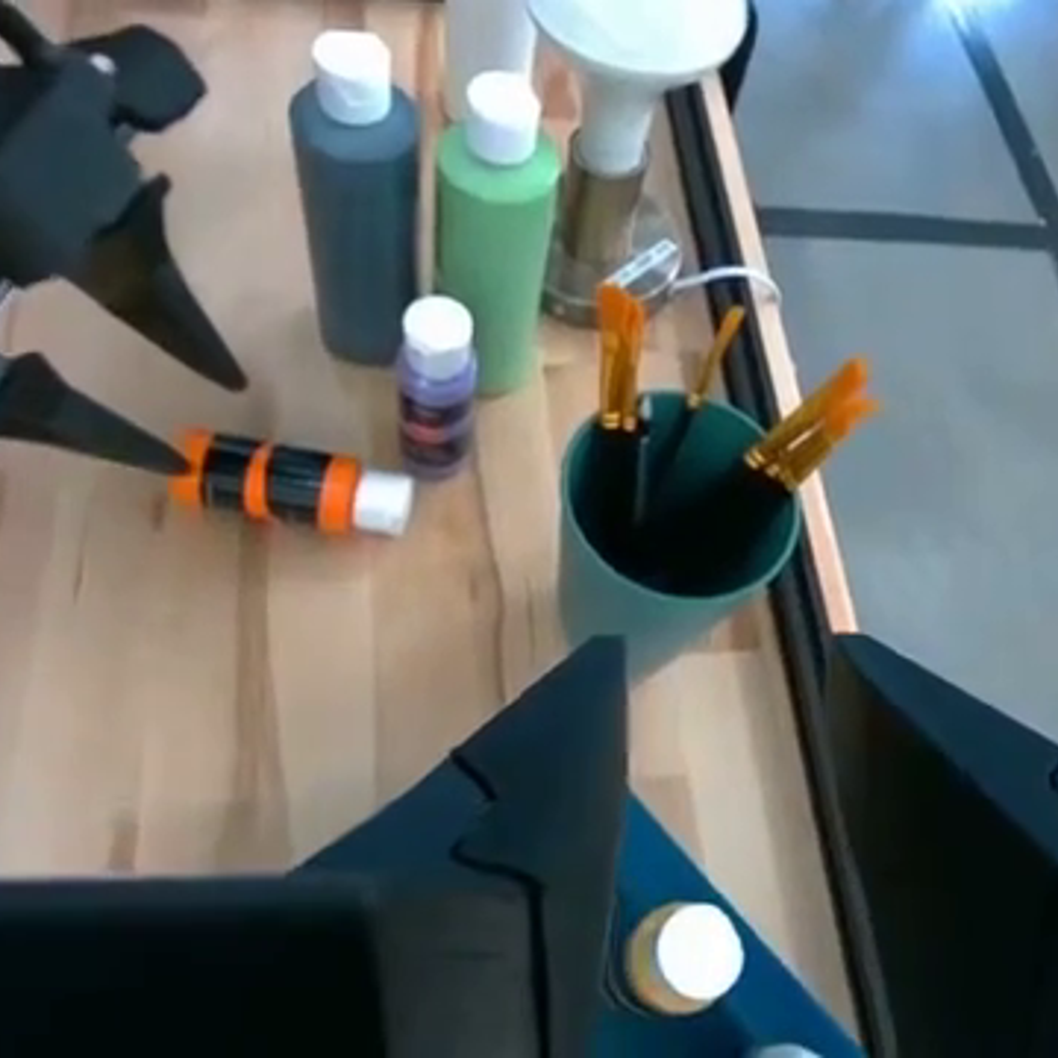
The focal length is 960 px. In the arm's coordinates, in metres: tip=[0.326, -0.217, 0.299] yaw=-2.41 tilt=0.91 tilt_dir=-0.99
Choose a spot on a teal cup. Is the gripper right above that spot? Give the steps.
Teal cup: pixel (677, 530)
Going straight down, the gripper lands at: (537, 966)
Error right in the picture ≈ 0.041 m
Error up in the picture ≈ 0.155 m
Picture right, in the arm's axes = (cos(yaw), sin(yaw)) = (cos(-2.41), sin(-2.41)) = (-0.744, -0.668)
Picture up, in the arm's axes = (-sin(yaw), cos(yaw)) = (0.668, -0.744)
Move = error right × picture right + error up × picture up = 0.041 × (-0.744, -0.668) + 0.155 × (0.668, -0.744) = (0.073, -0.143) m
Goal = tip + move = (0.326, -0.217) + (0.073, -0.143) = (0.399, -0.360) m
Distance to move = √(0.073² + (-0.143)²) = 0.161 m
Lined up (within 0.02 m)? 0.161 ≥ 0.02, so no
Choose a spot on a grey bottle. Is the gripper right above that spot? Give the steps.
Grey bottle: pixel (360, 189)
Going straight down, the gripper lands at: (537, 966)
Error right in the picture ≈ -0.097 m
Error up in the picture ≈ 0.269 m
Picture right, in the arm's axes = (cos(yaw), sin(yaw)) = (cos(-2.41), sin(-2.41)) = (-0.744, -0.668)
Picture up, in the arm's axes = (-sin(yaw), cos(yaw)) = (0.668, -0.744)
Move = error right × picture right + error up × picture up = -0.097 × (-0.744, -0.668) + 0.269 × (0.668, -0.744) = (0.252, -0.135) m
Goal = tip + move = (0.326, -0.217) + (0.252, -0.135) = (0.578, -0.352) m
Distance to move = √(0.252² + (-0.135)²) = 0.286 m
Lined up (within 0.02 m)? 0.286 ≥ 0.02, so no
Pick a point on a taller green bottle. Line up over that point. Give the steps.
Taller green bottle: pixel (501, 189)
Going straight down, the gripper lands at: (537, 966)
Error right in the picture ≈ -0.041 m
Error up in the picture ≈ 0.258 m
Picture right, in the arm's axes = (cos(yaw), sin(yaw)) = (cos(-2.41), sin(-2.41)) = (-0.744, -0.668)
Picture up, in the arm's axes = (-sin(yaw), cos(yaw)) = (0.668, -0.744)
Move = error right × picture right + error up × picture up = -0.041 × (-0.744, -0.668) + 0.258 × (0.668, -0.744) = (0.203, -0.165) m
Goal = tip + move = (0.326, -0.217) + (0.203, -0.165) = (0.529, -0.382) m
Distance to move = √(0.203² + (-0.165)²) = 0.262 m
Lined up before the move (within 0.02 m)? 0.262 ≥ 0.02, so no
